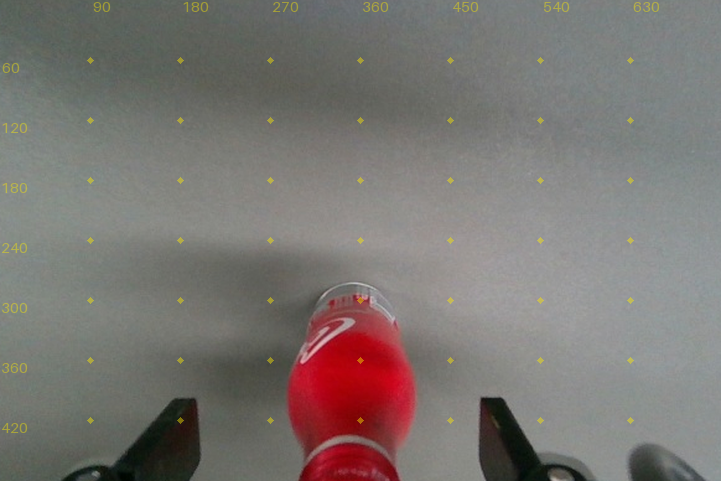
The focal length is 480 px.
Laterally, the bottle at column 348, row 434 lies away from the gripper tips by 6 millimetres to the right.
